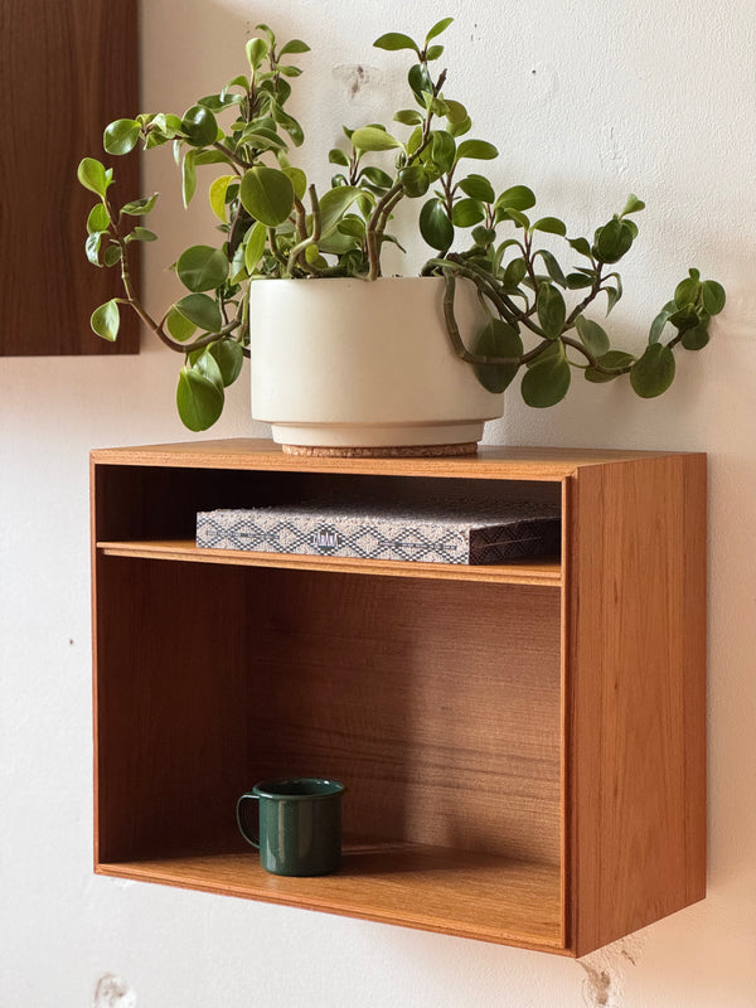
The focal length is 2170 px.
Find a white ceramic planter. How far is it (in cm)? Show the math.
Location: (363, 363)
Edge pixels: (252, 343), (502, 396)
Apparent span = sqrt((502 - 252)**2 + (396 - 343)**2) = 256 px
Real span ~ 21.6 cm
Depth = focal length * real span / apparent span = 2170 * 21.6 / 256 = 183.1 cm
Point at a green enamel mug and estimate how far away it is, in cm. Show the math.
Location: (294, 824)
Edge pixels: (243, 794), (340, 854)
Apparent span = sqrt((340 - 243)**2 + (854 - 794)**2) = 114 px
Real span ~ 10.3 cm
Depth = focal length * real span / apparent span = 2170 * 10.3 / 114 = 196.1 cm
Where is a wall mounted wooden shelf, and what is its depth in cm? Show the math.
Location: (410, 692)
Edge pixels: (97, 641), (702, 737)
Apparent span = sqrt((702 - 97)**2 + (737 - 641)**2) = 613 px
Real span ~ 56.9 cm
Depth = focal length * real span / apparent span = 2170 * 56.9 / 613 = 201.4 cm
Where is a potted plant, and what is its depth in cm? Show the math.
Location: (355, 310)
Edge pixels: (83, 184), (703, 345)
Apparent span = sqrt((703 - 83)**2 + (345 - 184)**2) = 641 px
Real span ~ 55.6 cm
Depth = focal length * real span / apparent span = 2170 * 55.6 / 641 = 188.2 cm
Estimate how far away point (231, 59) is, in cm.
217.5
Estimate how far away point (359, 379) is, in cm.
183.2
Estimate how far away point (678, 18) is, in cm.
193.0
